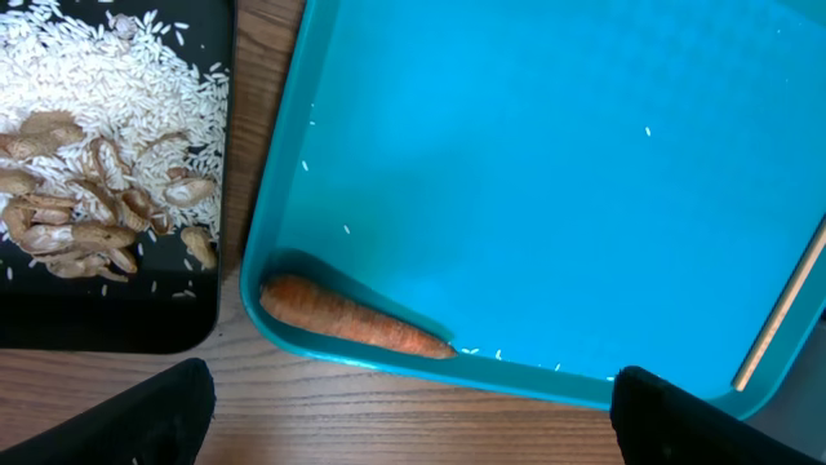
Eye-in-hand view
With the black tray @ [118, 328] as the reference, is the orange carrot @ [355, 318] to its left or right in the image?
Right

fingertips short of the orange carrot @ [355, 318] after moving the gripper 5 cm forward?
Yep

